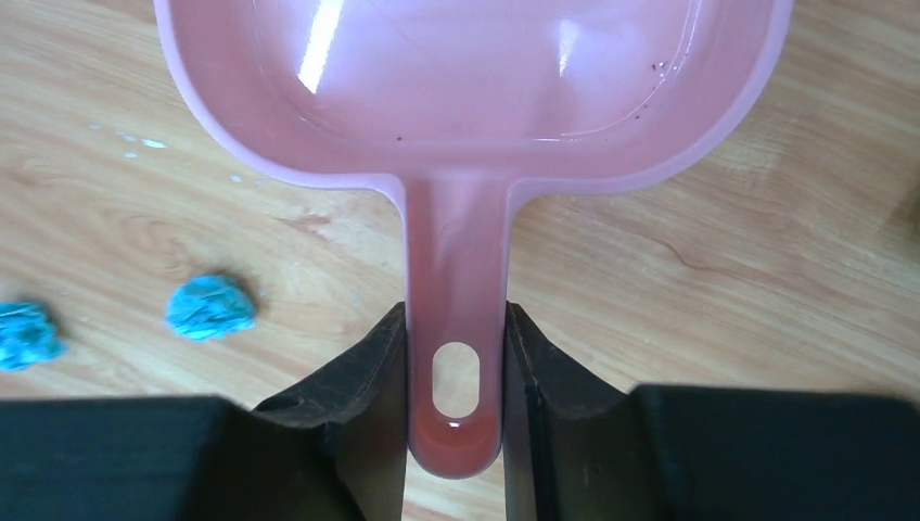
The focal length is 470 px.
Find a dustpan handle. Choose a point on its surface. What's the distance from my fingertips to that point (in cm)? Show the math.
Where the fingertips would meet: at (436, 314), depth: about 14.9 cm
Dustpan handle: at (455, 211), depth: about 11.5 cm
Forward = object depth - fingertip depth = 11.5 - 14.9 = -3.4 cm
Right of the fingertips: about 0.6 cm
Down from the fingertips: about -3.0 cm
Straight-line distance = sqrt(forward^2 + right^2 + down^2) = sqrt((-3.4)^2 + 0.6^2 + (-3.0)^2) = 4.6 cm
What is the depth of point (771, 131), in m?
0.17
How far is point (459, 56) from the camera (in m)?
0.13
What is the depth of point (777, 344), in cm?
19.8
